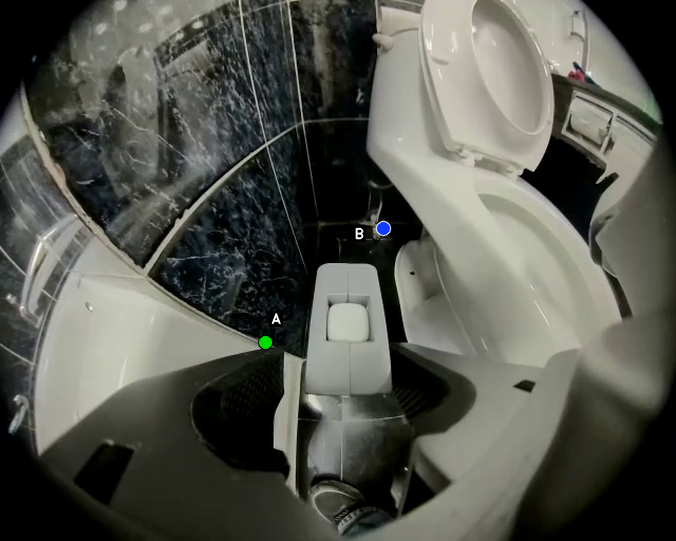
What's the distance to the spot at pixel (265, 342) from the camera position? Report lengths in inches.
7.8 inches
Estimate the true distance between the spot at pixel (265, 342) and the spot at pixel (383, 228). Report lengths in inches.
25.6 inches
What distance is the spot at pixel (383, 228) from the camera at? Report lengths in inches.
27.2 inches
